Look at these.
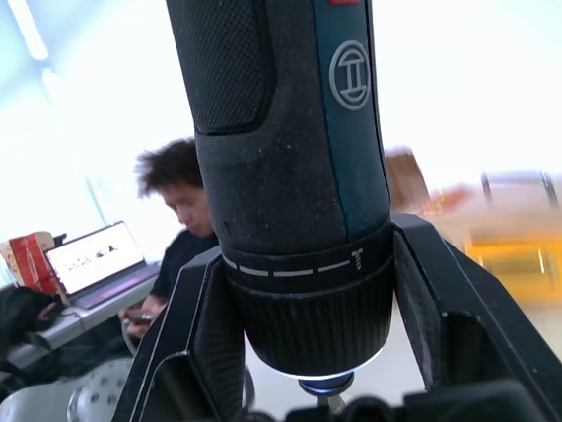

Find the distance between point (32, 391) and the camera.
10.8 inches
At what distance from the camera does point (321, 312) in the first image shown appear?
2.9 inches
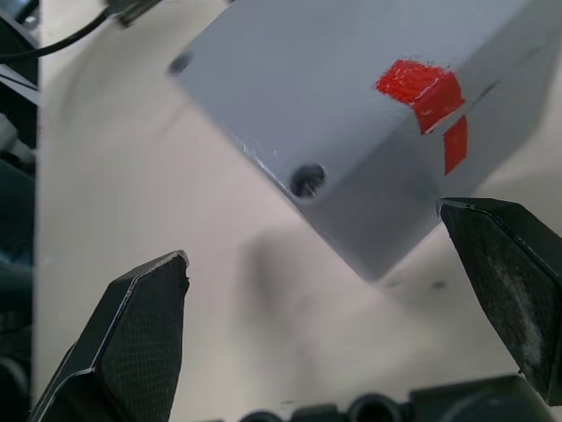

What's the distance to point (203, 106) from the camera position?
3.5 inches
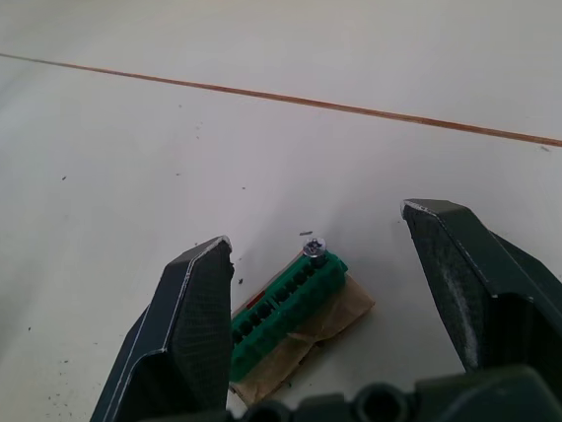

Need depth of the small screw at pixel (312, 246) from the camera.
4.2 inches
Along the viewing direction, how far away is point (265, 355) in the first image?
3.4 inches
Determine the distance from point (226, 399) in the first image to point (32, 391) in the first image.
11.1 inches
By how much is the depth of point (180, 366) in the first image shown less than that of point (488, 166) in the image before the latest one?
1.8 inches
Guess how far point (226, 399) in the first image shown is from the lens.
2.7 inches
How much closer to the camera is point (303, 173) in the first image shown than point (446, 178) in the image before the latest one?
1.2 inches
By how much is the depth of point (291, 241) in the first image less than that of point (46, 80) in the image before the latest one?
6.4 inches
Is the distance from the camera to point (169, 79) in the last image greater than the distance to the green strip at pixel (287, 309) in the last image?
Yes
